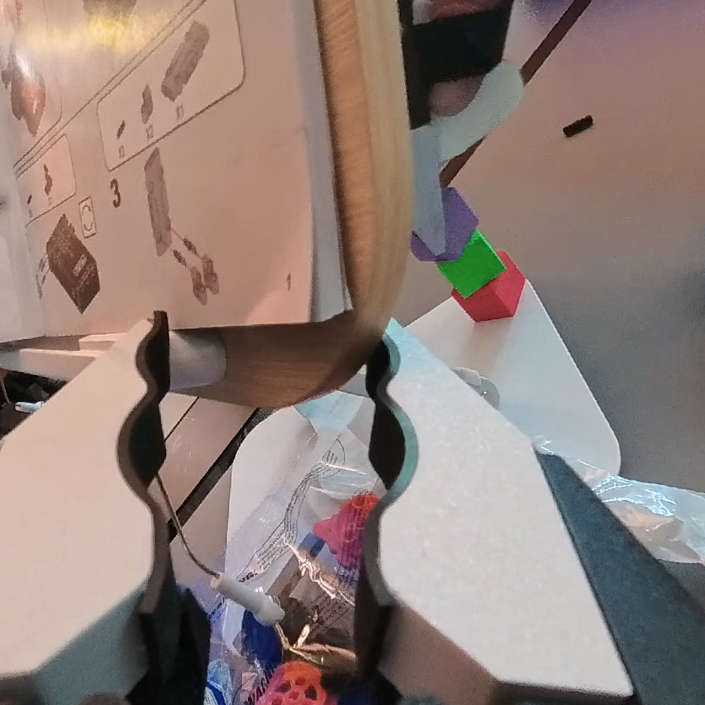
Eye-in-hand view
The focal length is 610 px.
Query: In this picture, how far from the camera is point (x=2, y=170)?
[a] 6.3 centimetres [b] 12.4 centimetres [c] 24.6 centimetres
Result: c
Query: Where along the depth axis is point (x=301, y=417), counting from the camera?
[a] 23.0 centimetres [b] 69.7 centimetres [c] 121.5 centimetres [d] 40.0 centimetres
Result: d
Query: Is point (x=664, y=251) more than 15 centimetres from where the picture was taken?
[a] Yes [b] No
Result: a
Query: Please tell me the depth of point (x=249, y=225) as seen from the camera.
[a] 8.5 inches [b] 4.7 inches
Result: b
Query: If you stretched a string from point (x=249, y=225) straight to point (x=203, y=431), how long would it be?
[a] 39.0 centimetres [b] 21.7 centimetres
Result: a
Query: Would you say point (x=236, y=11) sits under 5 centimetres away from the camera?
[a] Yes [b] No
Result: b
